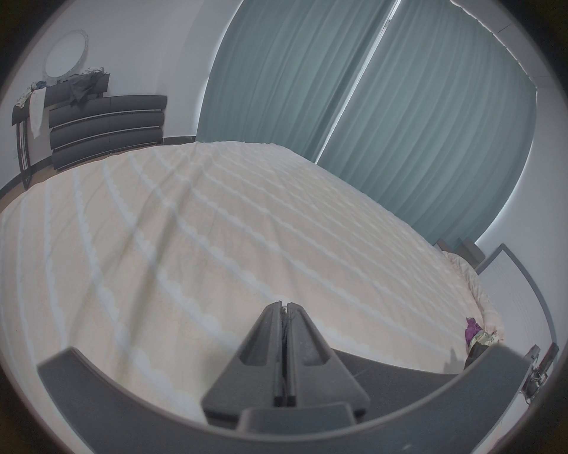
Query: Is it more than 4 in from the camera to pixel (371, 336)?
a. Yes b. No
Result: a.
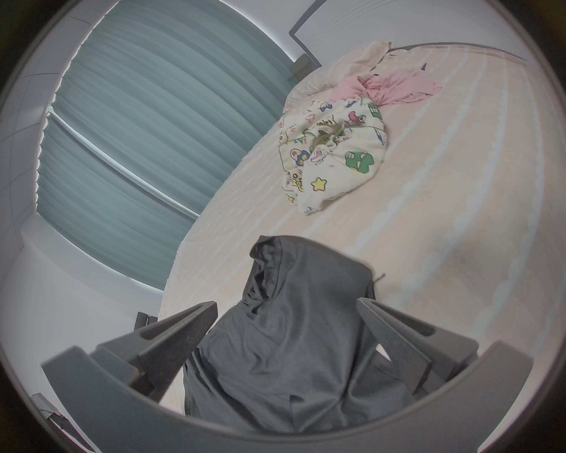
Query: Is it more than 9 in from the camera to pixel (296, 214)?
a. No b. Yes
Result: b.
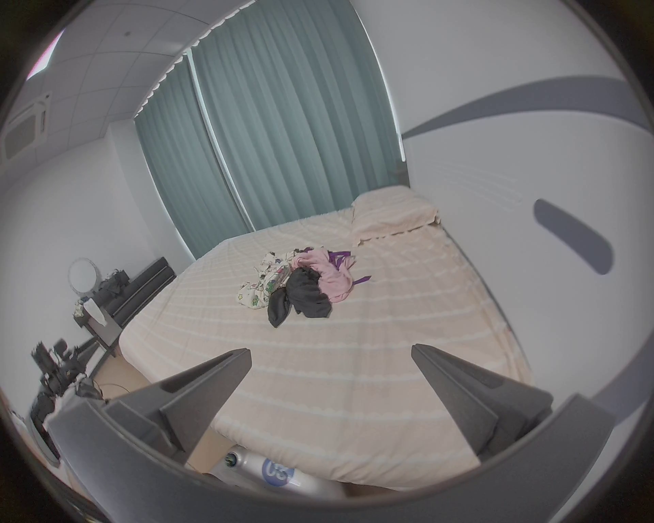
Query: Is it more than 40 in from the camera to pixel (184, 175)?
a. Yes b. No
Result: a.
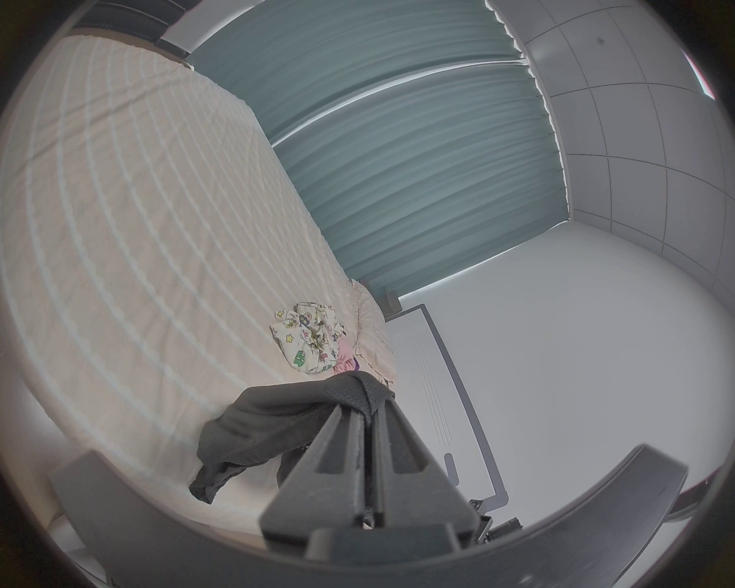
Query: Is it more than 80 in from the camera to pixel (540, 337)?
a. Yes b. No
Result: b.
